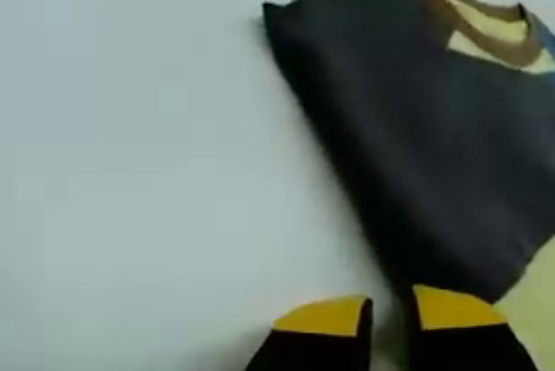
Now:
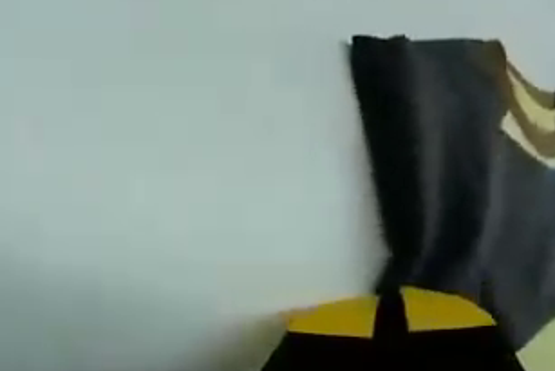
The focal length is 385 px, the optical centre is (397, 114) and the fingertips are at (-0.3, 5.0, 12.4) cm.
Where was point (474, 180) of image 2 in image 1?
[429, 106]
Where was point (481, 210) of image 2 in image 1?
[448, 132]
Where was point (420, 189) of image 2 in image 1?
[361, 130]
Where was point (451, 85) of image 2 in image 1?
[377, 27]
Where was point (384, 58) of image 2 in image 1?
[288, 23]
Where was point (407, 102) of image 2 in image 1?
[326, 55]
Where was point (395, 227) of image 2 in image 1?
[354, 178]
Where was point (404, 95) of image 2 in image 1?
[320, 50]
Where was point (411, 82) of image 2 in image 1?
[325, 35]
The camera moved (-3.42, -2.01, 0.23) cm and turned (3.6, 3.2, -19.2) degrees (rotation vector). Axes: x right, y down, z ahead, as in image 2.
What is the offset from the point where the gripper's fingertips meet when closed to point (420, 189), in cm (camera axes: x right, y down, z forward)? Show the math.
In image 1: (361, 130)
Lens distortion: small
With the camera's turn undone = (361, 130) rotated by (-3.6, -3.2, 19.2) degrees = (332, 138)
Shift in x = 332 - 420 = -88 px
Pixels from centre = 332 - 397 = -65 px
Depth = (focal length * move right - pixels from centre * move ahead) / shift = (385 * (-3.42) - (-65) * 0.23) / (-88) = (-1316.7 - (-14.95)) / (-88) = -1301.75 / (-88) = 14.8 cm
Right of the camera = (x - centre x) * depth / focal length = (420 - 397) * 14.8 / 385 = 0.9 cm
Down from the camera = (y - centre y) * depth / focal length = (189 - 114) * 14.8 / 385 = 2.9 cm
From the fingertips = (right, down, depth) - fingertips = (0.9, 2.9, 14.8) - (-0.3, 5.0, 12.4) = (1.2, -2.1, 2.4) cm
Would closing now pinch that exact spot? no
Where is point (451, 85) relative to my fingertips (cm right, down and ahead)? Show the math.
In image 1: (377, 27)
Lens distortion: small
With the camera's turn undone = (377, 27) rotated by (-3.6, -3.2, 19.2) degrees = (382, 46)
Shift in x = 382 - 451 = -69 px
Pixels from centre = 382 - 397 = -15 px
Depth = (focal length * move right - pixels from centre * move ahead) / shift = (385 * (-3.42) - (-15) * 0.23) / (-69) = (-1316.7 - (-3.45)) / (-69) = -1313.25 / (-69) = 19.0 cm
Right of the camera = (x - centre x) * depth / focal length = (451 - 397) * 19.0 / 385 = 2.7 cm
Down from the camera = (y - centre y) * depth / focal length = (85 - 114) * 19.0 / 385 = -1.4 cm
From the fingertips = (right, down, depth) - fingertips = (2.7, -1.4, 19.0) - (-0.3, 5.0, 12.4) = (3.0, -6.4, 6.6) cm
Would closing now pinch that exact spot? no
